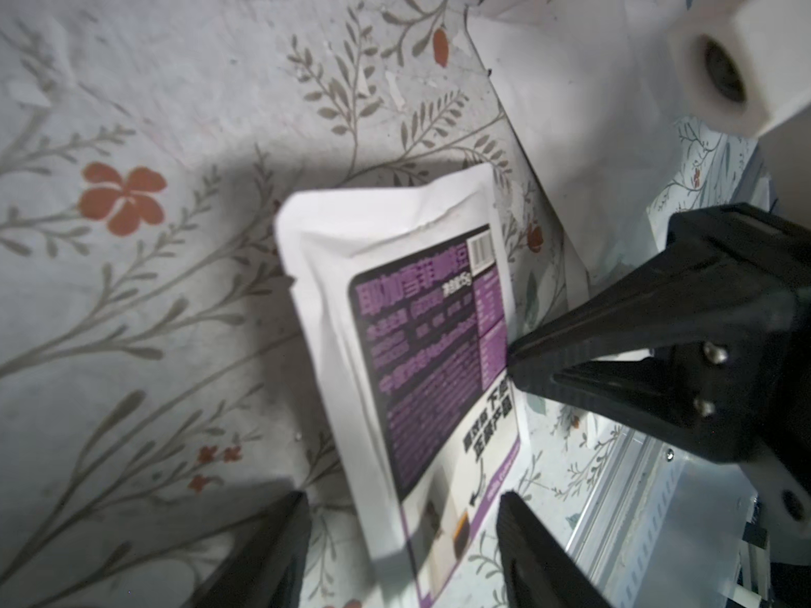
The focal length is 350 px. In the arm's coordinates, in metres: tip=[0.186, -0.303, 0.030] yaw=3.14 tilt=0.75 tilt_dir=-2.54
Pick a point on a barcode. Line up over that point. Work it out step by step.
Barcode: at (482, 249)
Going straight down, the gripper lands at: (400, 508)
Offset right in the image: about 0.043 m
Offset up in the image: about 0.068 m
Image right, in the arm's axes = (cos(yaw), sin(yaw)) = (cos(3.14), sin(3.14)) = (-1.000, 0.002)
Image up, in the arm's axes = (-sin(yaw), cos(yaw)) = (-0.002, -1.000)
Move = offset right * image right + offset up * image up = 0.043 * (-1.000, 0.002) + 0.068 * (-0.002, -1.000) = (-0.043, -0.068) m
New position = tip + move = (0.186, -0.303) + (-0.043, -0.068) = (0.143, -0.371) m
Length of the move = sqrt((-0.043)^2 + (-0.068)^2) = 0.080 m
Lined up before the move (within 0.02 m)? 0.080 >= 0.02, so no
